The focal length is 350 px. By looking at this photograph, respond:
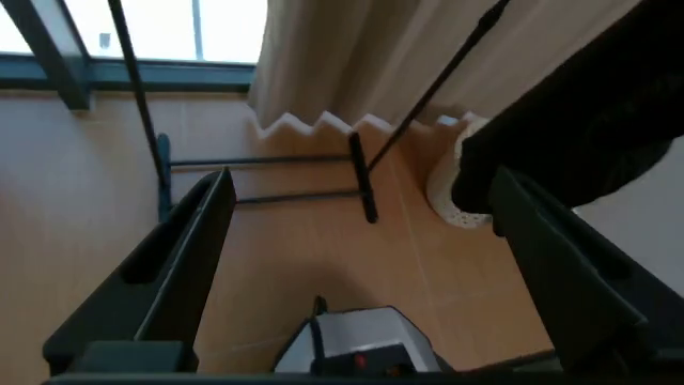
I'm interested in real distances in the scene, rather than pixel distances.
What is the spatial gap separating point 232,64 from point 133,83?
0.70 meters

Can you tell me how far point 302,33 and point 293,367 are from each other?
919mm

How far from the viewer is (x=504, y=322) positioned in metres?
1.39

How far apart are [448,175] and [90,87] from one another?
4.444ft

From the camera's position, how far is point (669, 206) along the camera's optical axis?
1.31 metres

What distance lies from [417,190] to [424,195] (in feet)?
0.13

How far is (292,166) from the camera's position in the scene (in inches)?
55.35

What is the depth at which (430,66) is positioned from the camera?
129.2 centimetres

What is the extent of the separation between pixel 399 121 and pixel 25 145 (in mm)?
1380

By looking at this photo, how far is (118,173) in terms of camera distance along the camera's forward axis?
46.55 inches

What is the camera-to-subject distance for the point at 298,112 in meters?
1.40

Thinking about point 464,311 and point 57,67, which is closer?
point 57,67

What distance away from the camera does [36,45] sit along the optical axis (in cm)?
98.3

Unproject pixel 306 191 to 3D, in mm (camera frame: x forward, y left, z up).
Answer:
(1378, 124, -1)

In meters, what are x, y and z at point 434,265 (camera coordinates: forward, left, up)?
(1.410, -0.389, -0.299)

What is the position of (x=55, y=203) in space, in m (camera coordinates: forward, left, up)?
(1.085, 0.881, -0.039)

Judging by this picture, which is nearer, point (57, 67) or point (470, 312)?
point (57, 67)

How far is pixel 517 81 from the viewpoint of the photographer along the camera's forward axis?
1.50 meters

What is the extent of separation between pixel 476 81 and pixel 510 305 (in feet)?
3.04

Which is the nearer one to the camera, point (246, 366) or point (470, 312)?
point (246, 366)

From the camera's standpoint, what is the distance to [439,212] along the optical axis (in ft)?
4.85
